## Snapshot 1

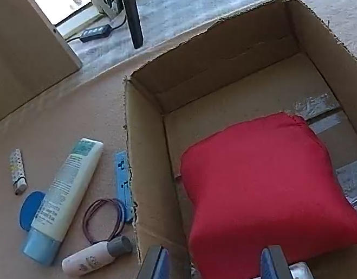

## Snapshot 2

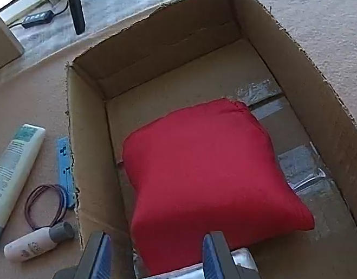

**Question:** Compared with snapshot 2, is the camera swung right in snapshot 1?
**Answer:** no

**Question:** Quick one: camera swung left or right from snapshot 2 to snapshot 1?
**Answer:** left

